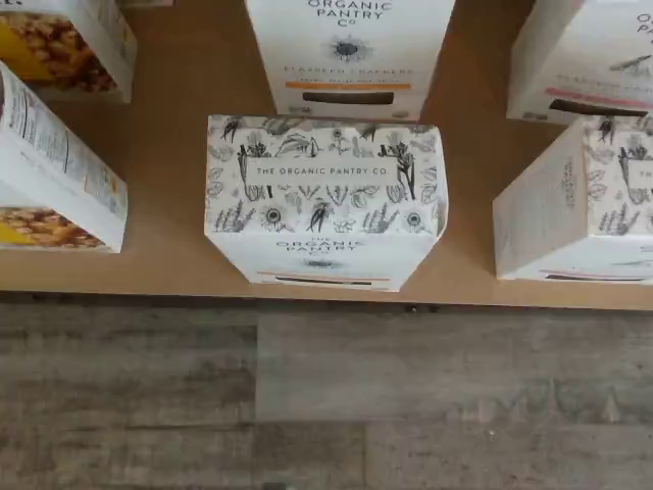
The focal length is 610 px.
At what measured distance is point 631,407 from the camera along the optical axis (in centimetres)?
54.1

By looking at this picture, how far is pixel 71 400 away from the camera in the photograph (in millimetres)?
542

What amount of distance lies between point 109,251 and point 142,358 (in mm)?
113

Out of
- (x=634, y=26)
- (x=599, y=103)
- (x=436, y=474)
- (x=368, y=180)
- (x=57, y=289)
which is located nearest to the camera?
(x=368, y=180)

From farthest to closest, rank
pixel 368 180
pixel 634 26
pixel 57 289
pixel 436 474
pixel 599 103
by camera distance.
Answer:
pixel 436 474 > pixel 57 289 > pixel 599 103 > pixel 634 26 > pixel 368 180

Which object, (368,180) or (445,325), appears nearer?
(368,180)

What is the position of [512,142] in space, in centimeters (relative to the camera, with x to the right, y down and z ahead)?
(14.8, -9.5, 51.3)

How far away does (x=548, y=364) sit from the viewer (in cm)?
54.9

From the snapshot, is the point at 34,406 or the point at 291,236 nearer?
the point at 291,236

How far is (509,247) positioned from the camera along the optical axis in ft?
1.488

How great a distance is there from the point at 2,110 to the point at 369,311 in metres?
0.342

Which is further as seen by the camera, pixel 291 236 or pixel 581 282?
pixel 581 282

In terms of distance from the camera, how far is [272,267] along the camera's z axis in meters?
0.399

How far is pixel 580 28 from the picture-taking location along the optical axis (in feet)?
1.218

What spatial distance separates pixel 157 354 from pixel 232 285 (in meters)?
0.117

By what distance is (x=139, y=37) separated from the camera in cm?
52.9

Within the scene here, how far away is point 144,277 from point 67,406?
15.0 centimetres

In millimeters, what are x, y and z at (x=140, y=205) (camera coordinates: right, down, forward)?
(-158, -41, 499)

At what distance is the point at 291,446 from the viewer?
1.752ft

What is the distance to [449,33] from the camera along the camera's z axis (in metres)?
0.540

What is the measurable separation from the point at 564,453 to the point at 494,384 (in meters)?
0.081

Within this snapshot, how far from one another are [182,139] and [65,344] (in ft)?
0.697

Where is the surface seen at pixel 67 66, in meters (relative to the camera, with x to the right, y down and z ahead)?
(-0.195, -0.138, 0.451)
